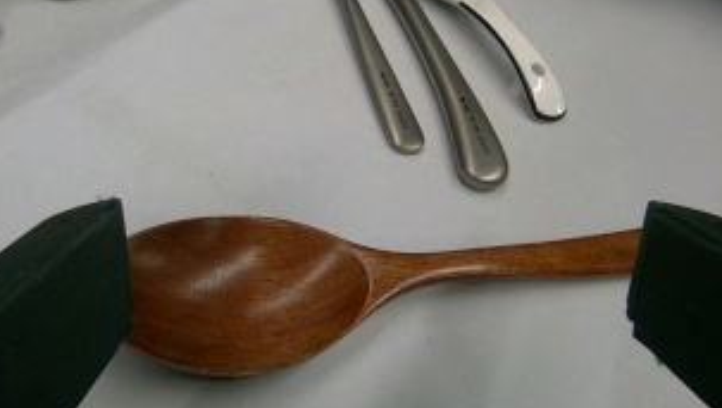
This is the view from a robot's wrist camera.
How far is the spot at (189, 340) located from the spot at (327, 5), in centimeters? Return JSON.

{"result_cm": 16.7}

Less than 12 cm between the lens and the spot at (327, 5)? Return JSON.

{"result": false}

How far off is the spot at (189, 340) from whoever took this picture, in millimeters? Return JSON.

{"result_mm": 113}

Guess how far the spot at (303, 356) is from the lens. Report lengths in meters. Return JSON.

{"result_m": 0.120}

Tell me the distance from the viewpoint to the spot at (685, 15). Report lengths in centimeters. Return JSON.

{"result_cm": 29.6}

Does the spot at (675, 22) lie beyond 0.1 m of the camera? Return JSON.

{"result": true}

